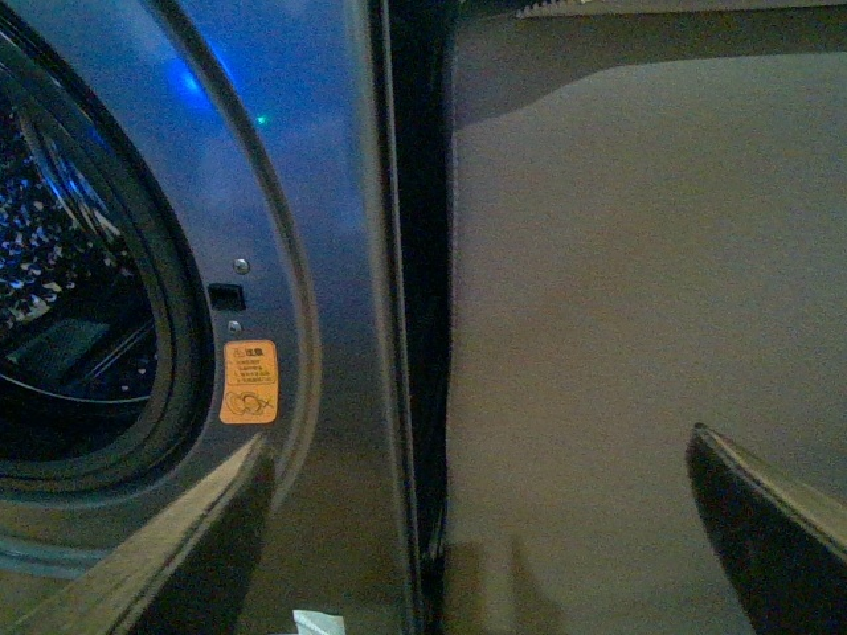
lateral delta fingertips to the orange sticker
(in meters) 0.102 m left
how much distance between gripper fingers and the washing machine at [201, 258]
(in meters) roughly 0.194 m
By how much should the gripper move forward to bring its tips level with the orange sticker? (in meters) roughly 0.154 m
